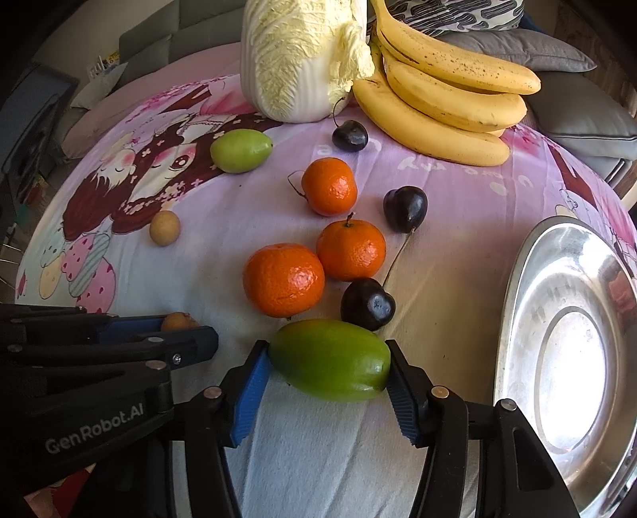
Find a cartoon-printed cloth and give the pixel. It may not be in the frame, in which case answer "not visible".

<247, 215>

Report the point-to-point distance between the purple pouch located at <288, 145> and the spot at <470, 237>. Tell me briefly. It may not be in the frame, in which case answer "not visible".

not visible

